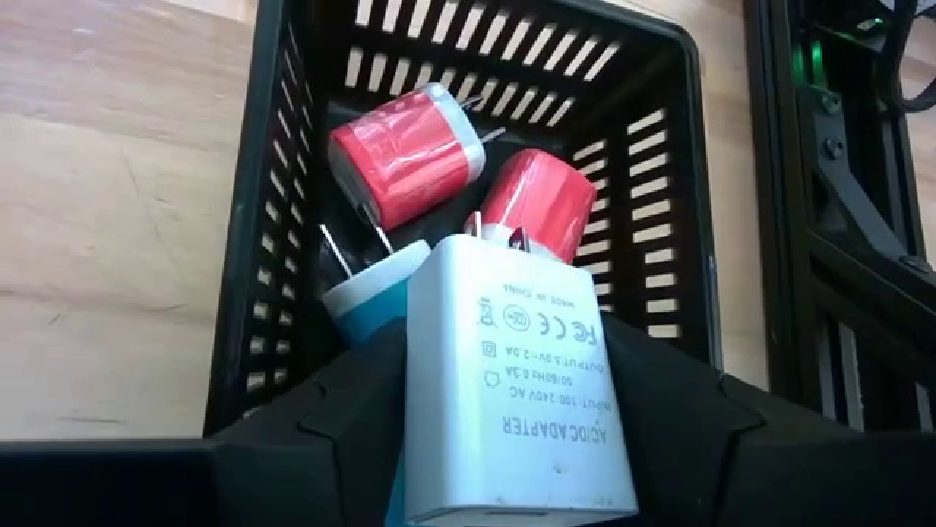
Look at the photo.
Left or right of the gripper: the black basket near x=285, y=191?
Left
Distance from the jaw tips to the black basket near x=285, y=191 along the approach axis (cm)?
1.3 cm
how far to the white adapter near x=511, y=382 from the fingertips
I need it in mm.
28 mm
